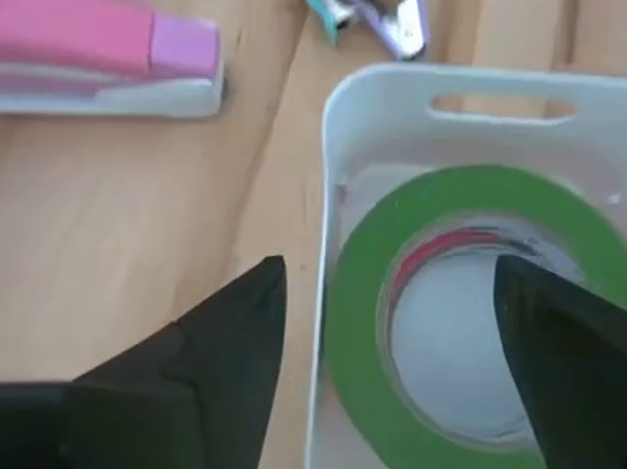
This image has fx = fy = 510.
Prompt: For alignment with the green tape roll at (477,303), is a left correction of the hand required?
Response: Nope.

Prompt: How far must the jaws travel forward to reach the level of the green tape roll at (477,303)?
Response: 0.102 m.

